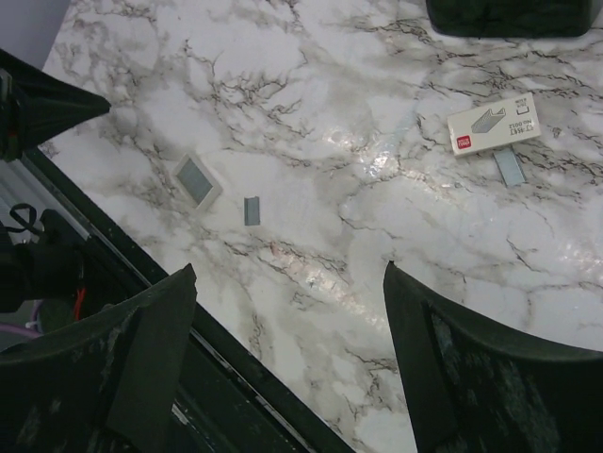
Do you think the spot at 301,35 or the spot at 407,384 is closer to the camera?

The spot at 407,384 is closest.

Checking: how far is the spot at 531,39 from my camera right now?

It's 25.7 centimeters away.

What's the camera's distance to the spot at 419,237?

Approximately 27.9 centimeters.

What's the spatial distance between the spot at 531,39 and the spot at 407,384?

Looks like 26.3 centimeters.

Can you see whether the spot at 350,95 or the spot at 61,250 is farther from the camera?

I think the spot at 61,250.

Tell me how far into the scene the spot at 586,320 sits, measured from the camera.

Its depth is about 23.0 centimeters.

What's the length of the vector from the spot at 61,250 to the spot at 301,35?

Looks like 35.1 centimeters.

